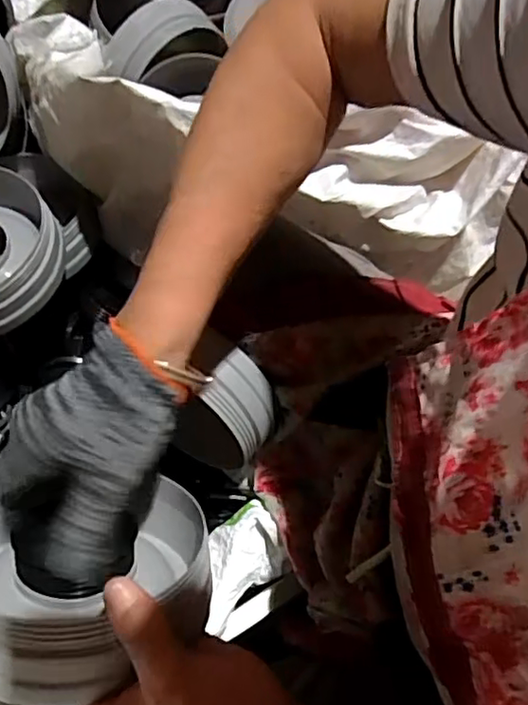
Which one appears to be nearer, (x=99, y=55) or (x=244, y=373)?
(x=244, y=373)

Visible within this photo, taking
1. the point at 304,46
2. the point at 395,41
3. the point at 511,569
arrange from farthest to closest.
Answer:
the point at 304,46, the point at 395,41, the point at 511,569

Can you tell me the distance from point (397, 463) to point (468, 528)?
2.23 inches

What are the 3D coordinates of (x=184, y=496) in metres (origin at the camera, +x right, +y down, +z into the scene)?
(-0.053, 0.095, 0.388)

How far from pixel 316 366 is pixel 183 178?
0.664 ft

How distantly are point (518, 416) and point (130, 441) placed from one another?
0.176 m

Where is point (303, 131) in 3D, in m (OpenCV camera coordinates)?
(0.020, -0.113, 0.331)

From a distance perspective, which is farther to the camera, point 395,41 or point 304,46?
point 304,46

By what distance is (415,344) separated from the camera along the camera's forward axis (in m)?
0.475

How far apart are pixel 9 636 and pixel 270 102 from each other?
0.293m

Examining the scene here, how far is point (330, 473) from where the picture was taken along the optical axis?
56.8 cm

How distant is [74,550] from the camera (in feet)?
0.958

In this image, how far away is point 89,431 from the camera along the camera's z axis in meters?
0.293

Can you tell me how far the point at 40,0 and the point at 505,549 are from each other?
0.708 metres

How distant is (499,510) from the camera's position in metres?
0.268

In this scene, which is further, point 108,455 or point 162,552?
point 162,552

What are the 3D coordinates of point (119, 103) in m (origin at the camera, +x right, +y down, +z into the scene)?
(-0.117, -0.198, 0.504)

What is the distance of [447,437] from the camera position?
0.281 meters

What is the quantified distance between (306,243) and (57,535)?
30.8cm

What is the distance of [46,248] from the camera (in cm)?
56.1

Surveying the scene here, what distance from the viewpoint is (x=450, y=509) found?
0.919ft

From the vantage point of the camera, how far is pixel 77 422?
294 millimetres

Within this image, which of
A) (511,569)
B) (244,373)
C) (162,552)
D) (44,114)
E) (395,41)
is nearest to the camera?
(511,569)
